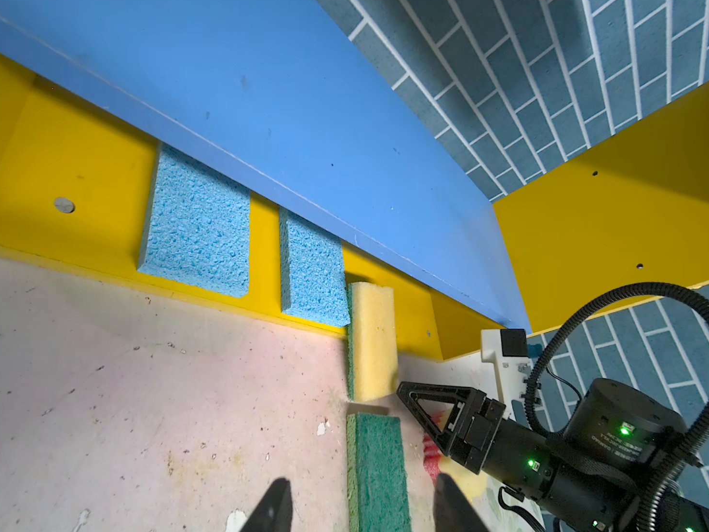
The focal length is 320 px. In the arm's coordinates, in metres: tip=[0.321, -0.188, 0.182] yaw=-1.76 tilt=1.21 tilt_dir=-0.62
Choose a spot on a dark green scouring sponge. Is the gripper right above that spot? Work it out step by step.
Dark green scouring sponge: at (377, 476)
Where the gripper would land: (140, 506)
Error right in the picture ≈ 0.192 m
Error up in the picture ≈ 0.023 m
Picture right, in the arm's axes = (cos(yaw), sin(yaw)) = (cos(-1.76), sin(-1.76)) = (-0.188, -0.982)
Picture up, in the arm's axes = (-sin(yaw), cos(yaw)) = (0.982, -0.188)
Move = error right × picture right + error up × picture up = 0.192 × (-0.188, -0.982) + 0.023 × (0.982, -0.188) = (-0.014, -0.193) m
New position = tip + move = (0.321, -0.188) + (-0.014, -0.193) = (0.307, -0.381) m
Distance to move = √((-0.014)² + (-0.193)²) = 0.194 m
Lined up (within 0.02 m)? 0.194 ≥ 0.02, so no
